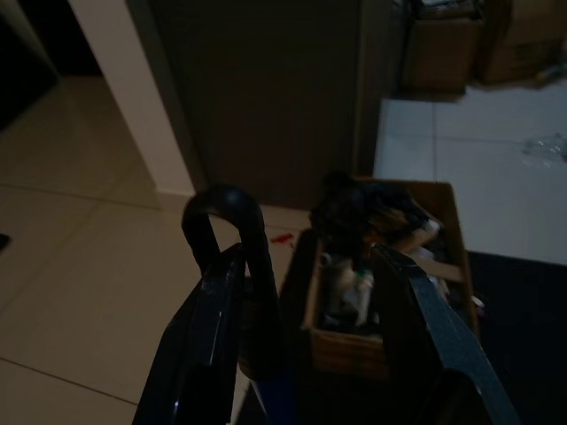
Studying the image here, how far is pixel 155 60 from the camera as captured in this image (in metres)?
0.824

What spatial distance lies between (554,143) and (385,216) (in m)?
0.897

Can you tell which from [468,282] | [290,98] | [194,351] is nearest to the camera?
[194,351]

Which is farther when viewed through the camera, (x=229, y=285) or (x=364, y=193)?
(x=364, y=193)

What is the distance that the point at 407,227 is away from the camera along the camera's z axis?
29.35 inches

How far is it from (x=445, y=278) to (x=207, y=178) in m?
0.728

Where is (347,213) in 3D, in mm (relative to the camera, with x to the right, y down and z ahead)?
(120, 5, 714)

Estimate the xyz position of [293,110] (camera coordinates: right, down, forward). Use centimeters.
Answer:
(1.6, -24.1, 86.1)

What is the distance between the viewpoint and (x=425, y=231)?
0.766 meters

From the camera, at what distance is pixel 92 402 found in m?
0.784

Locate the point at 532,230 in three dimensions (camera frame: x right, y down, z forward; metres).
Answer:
(0.661, 0.052, 0.968)

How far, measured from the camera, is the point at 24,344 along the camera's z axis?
0.886 m

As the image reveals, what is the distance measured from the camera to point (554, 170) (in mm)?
1129

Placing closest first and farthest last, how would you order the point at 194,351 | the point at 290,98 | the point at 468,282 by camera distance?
the point at 194,351 → the point at 468,282 → the point at 290,98

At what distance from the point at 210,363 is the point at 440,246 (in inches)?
31.47

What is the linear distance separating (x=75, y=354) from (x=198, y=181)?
535mm

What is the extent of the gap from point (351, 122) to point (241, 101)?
0.271m

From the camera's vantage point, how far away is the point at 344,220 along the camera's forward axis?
28.26 inches

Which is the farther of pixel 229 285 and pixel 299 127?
pixel 299 127

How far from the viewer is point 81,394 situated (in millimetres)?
798

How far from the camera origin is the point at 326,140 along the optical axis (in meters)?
0.892

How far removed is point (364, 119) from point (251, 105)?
0.275 m

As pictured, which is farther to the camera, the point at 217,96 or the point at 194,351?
the point at 217,96
